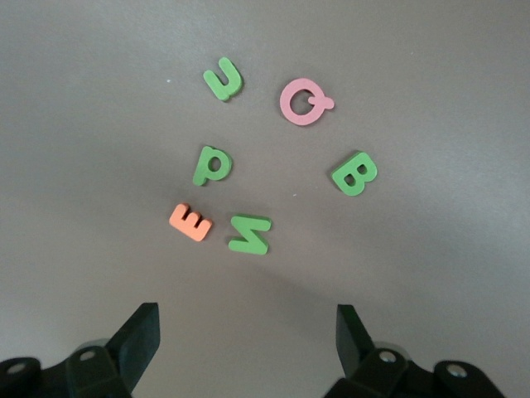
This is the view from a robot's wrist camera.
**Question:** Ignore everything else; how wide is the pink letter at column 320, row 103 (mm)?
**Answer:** The width across the pink letter at column 320, row 103 works out to 31 mm.

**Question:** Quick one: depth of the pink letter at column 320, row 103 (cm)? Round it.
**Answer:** Looking through the camera, the pink letter at column 320, row 103 is about 23 cm away.

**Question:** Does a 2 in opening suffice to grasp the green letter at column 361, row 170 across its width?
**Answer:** Yes

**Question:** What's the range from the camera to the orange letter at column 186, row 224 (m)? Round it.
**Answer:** Measured from the camera, the orange letter at column 186, row 224 is 0.26 m away.

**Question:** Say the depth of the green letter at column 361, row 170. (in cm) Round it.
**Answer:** From the viewpoint of this photo, the green letter at column 361, row 170 is 25 cm away.

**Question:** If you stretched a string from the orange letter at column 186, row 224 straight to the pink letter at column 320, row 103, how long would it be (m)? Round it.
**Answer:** The orange letter at column 186, row 224 and the pink letter at column 320, row 103 sit about 0.14 m from each other.

